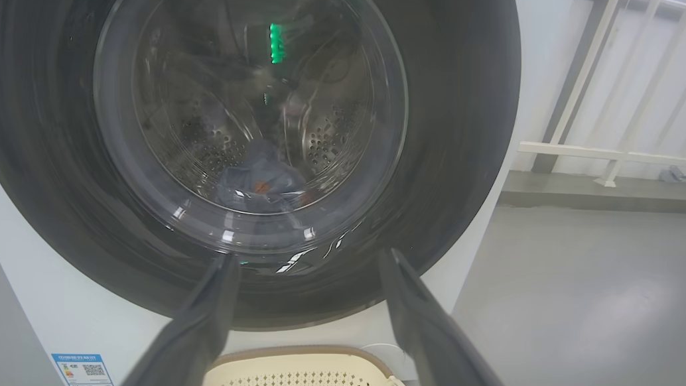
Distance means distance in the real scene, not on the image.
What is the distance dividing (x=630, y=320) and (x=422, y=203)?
37.02 inches

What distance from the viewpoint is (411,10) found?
0.30m

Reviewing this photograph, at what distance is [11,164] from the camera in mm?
255

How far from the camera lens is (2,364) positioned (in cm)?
44.9

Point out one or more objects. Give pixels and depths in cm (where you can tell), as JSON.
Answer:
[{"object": "clothes", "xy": [262, 178]}, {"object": "door", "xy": [459, 169], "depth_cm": 34.3}]

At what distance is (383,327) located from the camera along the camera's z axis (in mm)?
510

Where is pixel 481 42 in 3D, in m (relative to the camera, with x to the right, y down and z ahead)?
(0.118, -0.128, 0.295)

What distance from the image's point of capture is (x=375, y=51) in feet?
1.10

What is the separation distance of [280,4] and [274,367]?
49.5 cm

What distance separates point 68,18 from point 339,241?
34.6 centimetres

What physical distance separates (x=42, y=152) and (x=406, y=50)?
358mm

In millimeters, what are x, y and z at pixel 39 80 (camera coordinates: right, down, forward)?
(-270, -102, 271)

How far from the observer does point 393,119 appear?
0.36 metres

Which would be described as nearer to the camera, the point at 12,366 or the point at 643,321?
the point at 12,366

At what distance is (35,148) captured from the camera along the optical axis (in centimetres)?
27.6

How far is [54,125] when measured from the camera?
0.29m

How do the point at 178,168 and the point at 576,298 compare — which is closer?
the point at 178,168

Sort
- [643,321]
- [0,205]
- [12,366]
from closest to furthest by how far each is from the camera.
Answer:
1. [0,205]
2. [12,366]
3. [643,321]
